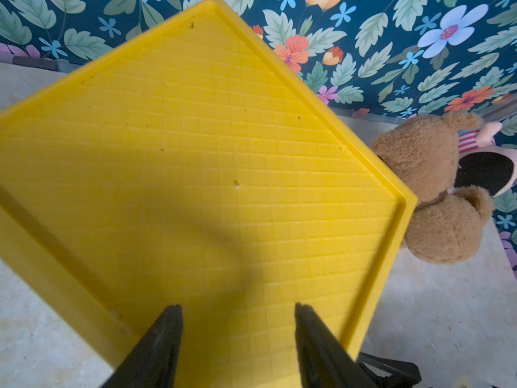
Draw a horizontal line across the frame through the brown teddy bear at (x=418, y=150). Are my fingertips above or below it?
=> below
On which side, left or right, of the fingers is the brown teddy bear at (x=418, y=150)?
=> right
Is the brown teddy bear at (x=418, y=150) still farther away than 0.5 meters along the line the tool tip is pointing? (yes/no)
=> no
